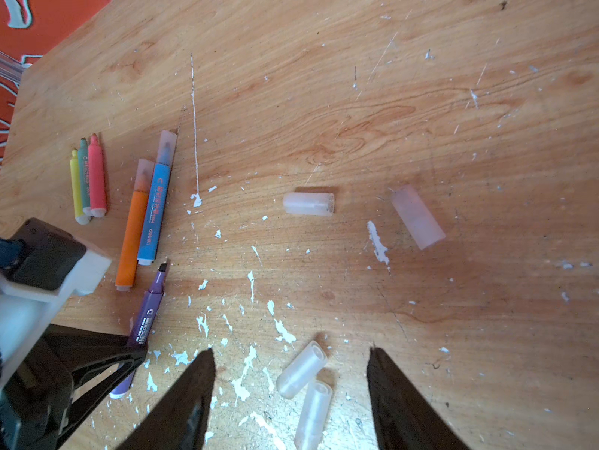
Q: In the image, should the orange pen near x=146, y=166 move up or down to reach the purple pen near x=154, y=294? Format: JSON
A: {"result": "down"}
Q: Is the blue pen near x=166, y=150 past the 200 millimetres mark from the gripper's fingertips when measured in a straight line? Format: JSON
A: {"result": true}
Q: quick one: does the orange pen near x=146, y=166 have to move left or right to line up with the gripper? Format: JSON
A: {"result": "right"}
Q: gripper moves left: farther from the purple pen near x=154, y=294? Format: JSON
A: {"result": false}
